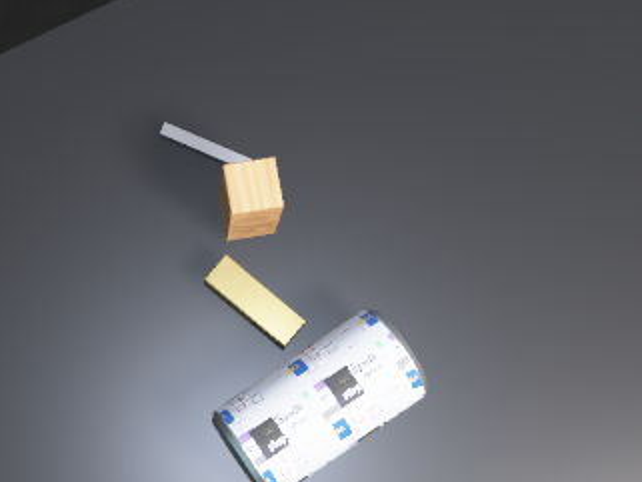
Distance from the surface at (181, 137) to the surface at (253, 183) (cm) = 9
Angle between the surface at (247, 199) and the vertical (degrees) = 89
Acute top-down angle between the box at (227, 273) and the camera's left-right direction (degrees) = 39
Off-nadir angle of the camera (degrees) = 13
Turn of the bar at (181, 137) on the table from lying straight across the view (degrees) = 23
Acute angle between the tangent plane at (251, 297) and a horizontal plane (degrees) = 0
